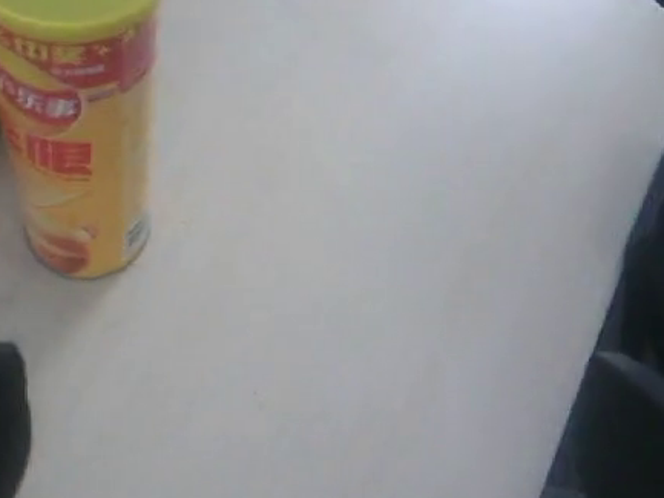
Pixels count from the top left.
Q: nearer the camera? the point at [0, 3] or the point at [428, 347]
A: The point at [0, 3]
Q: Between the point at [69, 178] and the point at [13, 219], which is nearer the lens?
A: The point at [69, 178]
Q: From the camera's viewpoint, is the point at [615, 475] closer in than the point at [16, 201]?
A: Yes
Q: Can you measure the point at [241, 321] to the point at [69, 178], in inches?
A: 5.6 inches
